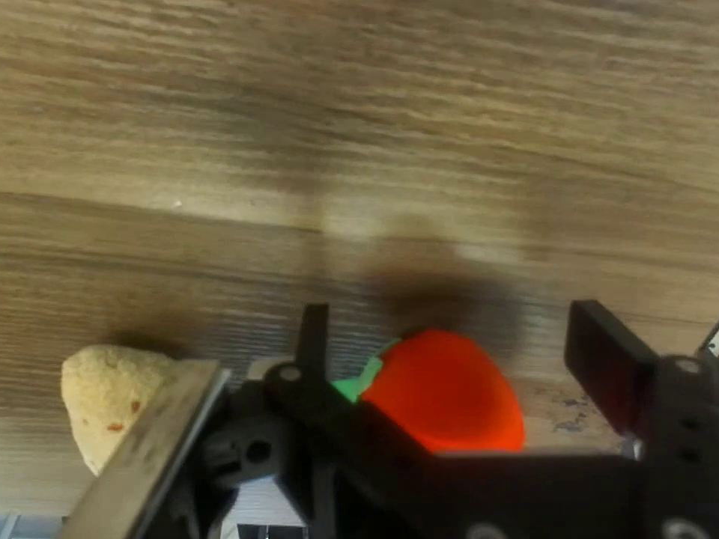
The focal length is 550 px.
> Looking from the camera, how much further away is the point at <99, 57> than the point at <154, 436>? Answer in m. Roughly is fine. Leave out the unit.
0.03
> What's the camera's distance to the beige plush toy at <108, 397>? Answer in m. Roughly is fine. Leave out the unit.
0.16
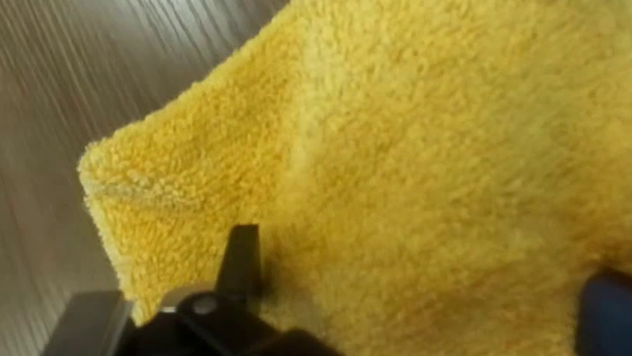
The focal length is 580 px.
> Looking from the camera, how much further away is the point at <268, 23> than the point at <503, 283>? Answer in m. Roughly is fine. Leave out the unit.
0.04
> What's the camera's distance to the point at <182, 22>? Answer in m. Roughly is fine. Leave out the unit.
0.20
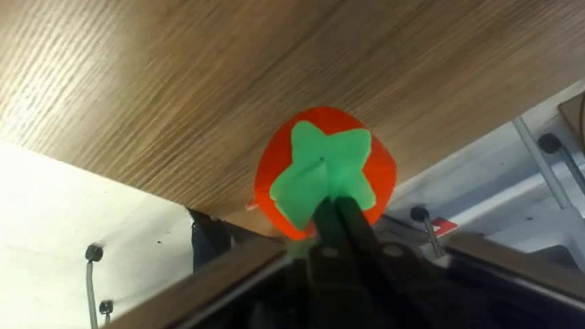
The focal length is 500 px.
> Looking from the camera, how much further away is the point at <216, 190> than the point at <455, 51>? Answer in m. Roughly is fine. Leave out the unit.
0.06
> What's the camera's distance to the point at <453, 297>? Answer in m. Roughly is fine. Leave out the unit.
0.10
